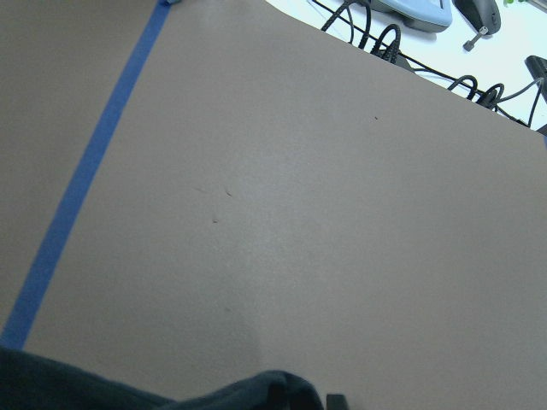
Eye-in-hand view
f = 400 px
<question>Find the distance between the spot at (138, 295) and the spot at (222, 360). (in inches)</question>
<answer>Around 2 in, point to point.</answer>
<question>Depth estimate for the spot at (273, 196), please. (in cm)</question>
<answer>The depth is 26 cm.</answer>
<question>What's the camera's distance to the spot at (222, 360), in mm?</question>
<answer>Looks like 198 mm.</answer>
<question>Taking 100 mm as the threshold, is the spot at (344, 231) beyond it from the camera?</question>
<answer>Yes.</answer>
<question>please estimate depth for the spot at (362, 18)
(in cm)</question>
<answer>59 cm.</answer>
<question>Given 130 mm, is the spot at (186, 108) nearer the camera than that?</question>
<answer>No.</answer>
